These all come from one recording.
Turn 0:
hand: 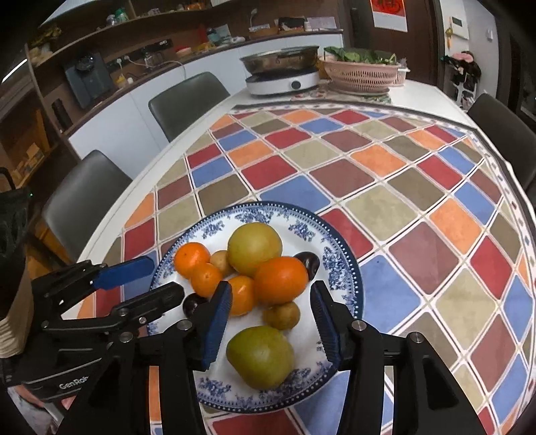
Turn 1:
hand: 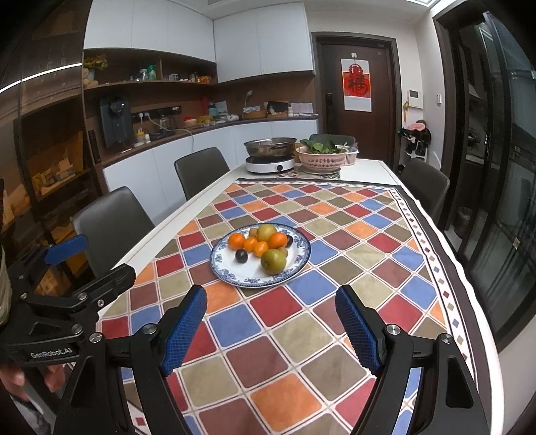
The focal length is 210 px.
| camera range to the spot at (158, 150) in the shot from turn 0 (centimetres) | 94.4 |
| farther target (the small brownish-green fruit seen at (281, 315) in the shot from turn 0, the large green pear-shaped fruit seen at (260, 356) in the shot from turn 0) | small brownish-green fruit |
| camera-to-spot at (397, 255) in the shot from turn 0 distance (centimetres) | 17.9 |
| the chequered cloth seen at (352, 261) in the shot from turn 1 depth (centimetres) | 40.6 |
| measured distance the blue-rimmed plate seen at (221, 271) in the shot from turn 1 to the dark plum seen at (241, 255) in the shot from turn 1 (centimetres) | 5.4 |
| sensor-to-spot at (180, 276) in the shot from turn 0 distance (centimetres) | 21.1 |
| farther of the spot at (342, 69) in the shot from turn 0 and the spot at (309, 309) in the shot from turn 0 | spot at (342, 69) in the shot from turn 0 |
